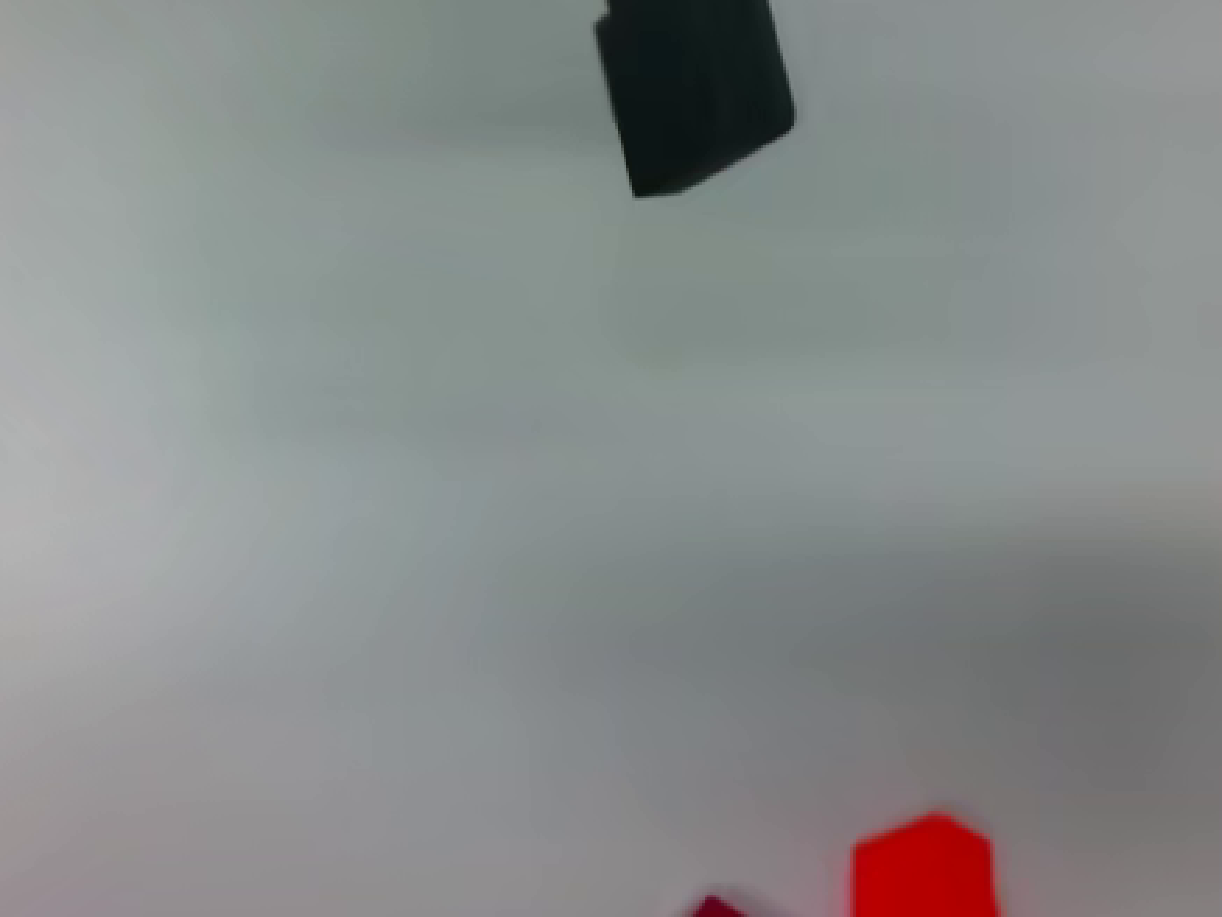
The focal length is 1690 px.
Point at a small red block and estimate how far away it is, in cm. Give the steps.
Location: (918, 882)
Opposite edges: (851, 870), (994, 870)
Size in pixels = 994 − 851 = 143 px
Actual size ≈ 1.8 cm
Distance from the camera = focal length × actual size ÷ size in pixels = 1690 × 1.8 ÷ 143 = 21.3 cm
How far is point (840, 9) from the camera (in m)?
0.351
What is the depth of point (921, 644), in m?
0.246
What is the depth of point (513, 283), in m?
0.295
